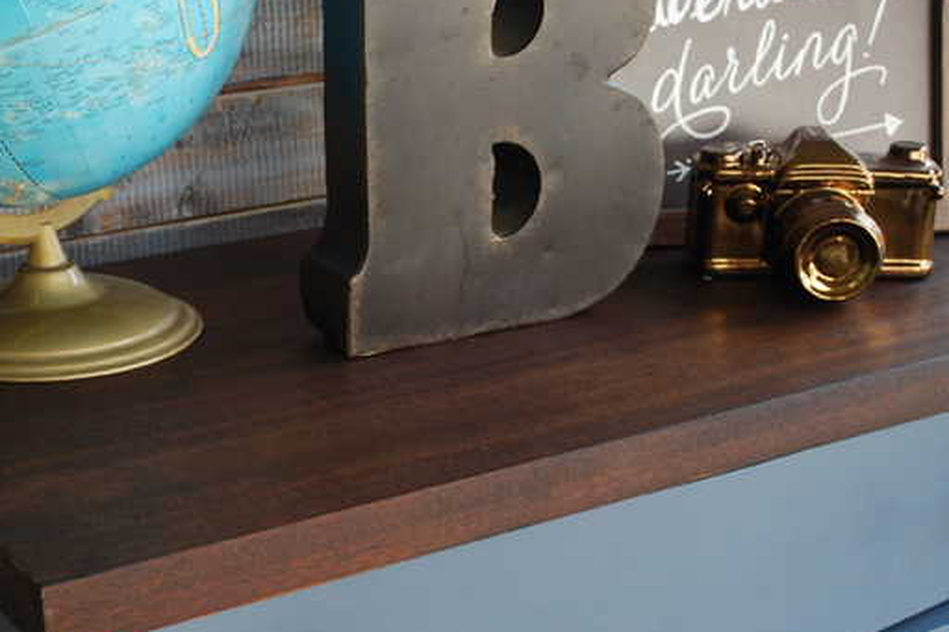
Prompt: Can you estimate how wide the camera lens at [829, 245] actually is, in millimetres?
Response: 58 mm

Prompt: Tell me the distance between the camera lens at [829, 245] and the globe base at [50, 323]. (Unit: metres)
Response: 0.454 m

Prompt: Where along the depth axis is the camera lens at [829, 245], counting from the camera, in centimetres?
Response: 130.3 cm

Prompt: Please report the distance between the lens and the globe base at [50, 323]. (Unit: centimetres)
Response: 123.9 cm

